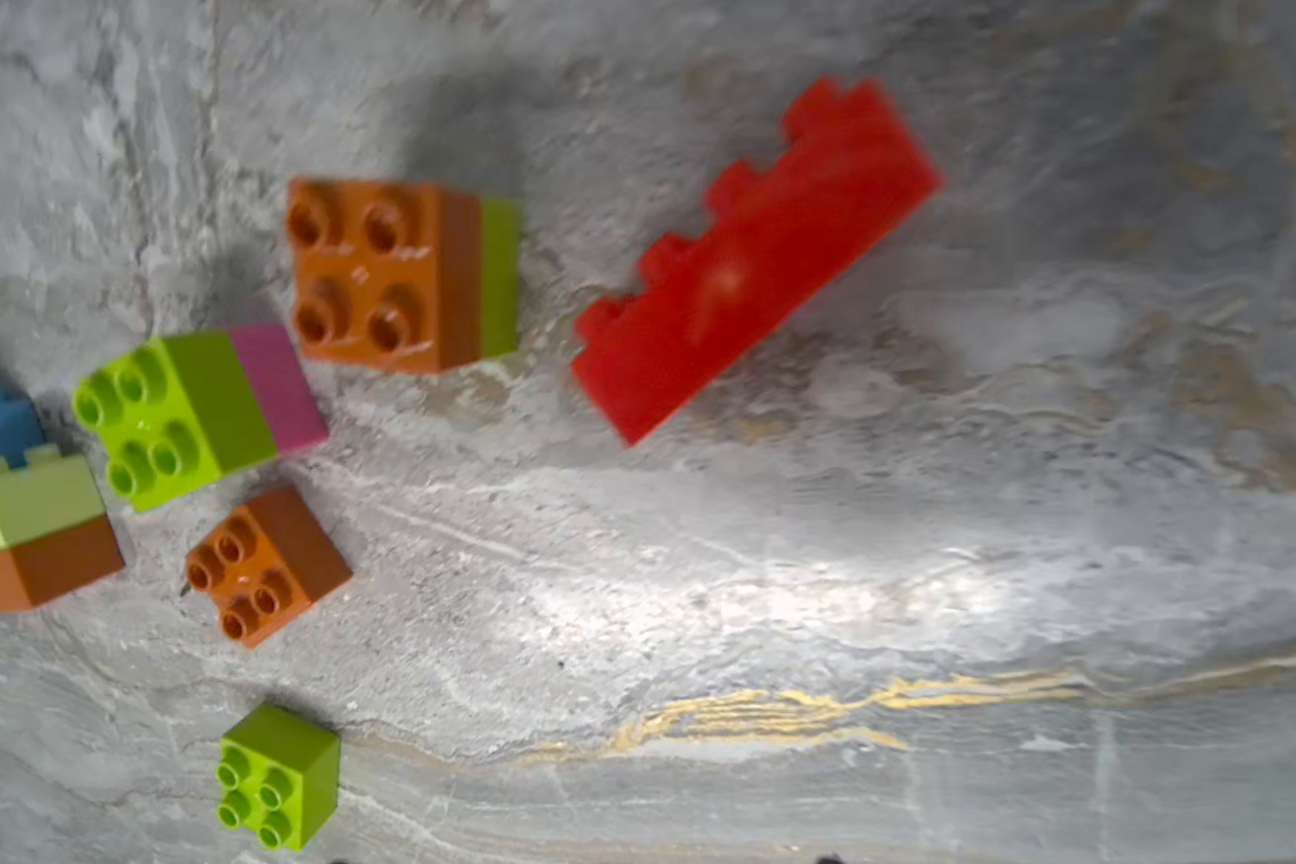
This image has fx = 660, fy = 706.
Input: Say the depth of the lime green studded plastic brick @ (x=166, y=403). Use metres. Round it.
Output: The lime green studded plastic brick @ (x=166, y=403) sits about 0.15 m away.
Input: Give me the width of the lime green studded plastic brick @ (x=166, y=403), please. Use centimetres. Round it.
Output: roughly 4 cm
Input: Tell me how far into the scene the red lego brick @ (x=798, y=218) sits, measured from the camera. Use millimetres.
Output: 106 mm, roughly.
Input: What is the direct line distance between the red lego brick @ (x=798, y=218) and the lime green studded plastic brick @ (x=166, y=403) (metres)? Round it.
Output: The distance is about 0.14 m.
